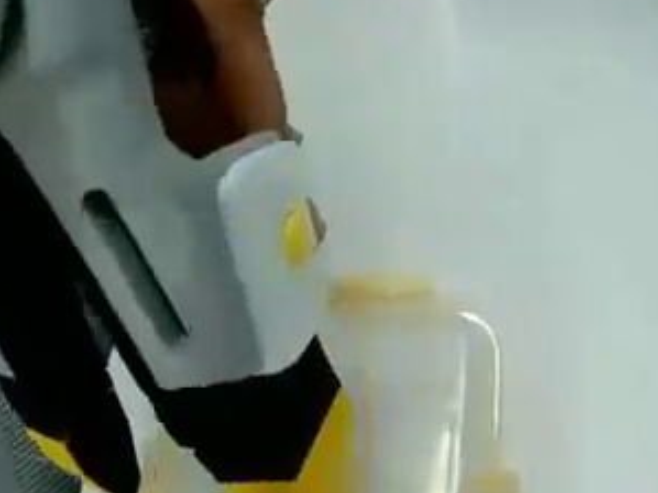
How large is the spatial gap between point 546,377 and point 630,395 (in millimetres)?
43

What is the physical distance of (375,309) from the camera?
231 millimetres

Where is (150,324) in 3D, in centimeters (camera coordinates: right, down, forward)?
(-2.5, 1.0, 6.2)

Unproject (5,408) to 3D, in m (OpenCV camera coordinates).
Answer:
(-0.203, 0.085, 0.223)

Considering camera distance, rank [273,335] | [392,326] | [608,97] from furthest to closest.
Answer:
[608,97]
[392,326]
[273,335]

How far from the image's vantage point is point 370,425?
0.197 m

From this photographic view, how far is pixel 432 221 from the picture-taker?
0.253 metres

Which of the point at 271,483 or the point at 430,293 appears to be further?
the point at 430,293

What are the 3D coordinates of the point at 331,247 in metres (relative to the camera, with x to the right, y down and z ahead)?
(0.001, 0.001, 0.260)

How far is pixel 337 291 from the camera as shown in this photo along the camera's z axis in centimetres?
24.2

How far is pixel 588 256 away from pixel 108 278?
22.9cm

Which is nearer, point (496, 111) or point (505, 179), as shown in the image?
point (505, 179)

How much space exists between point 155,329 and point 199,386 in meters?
0.011

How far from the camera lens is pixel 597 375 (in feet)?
0.597

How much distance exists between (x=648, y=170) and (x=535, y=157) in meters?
0.075

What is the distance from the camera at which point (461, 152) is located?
28.0 centimetres

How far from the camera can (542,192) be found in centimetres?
24.8

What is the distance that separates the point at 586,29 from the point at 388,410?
0.377 meters

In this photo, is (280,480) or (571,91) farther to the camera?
(571,91)

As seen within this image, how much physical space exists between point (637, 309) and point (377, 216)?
150mm

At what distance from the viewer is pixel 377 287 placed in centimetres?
23.8

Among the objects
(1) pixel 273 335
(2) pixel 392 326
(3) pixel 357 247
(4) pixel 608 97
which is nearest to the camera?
(1) pixel 273 335

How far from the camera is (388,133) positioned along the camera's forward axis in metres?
0.305
